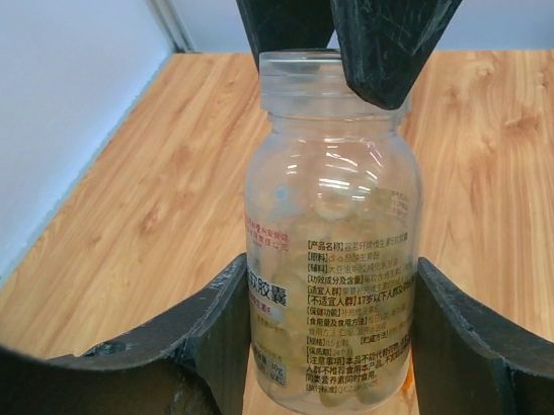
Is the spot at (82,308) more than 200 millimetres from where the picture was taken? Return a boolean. True
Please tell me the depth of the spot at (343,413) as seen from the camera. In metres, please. 0.118 metres.
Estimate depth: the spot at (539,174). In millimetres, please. 456 millimetres.
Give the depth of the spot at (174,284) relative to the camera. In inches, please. 20.0 inches.
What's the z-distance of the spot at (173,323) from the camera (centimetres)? 9.2 centimetres.
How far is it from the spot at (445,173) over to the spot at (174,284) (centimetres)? 33.5 centimetres.
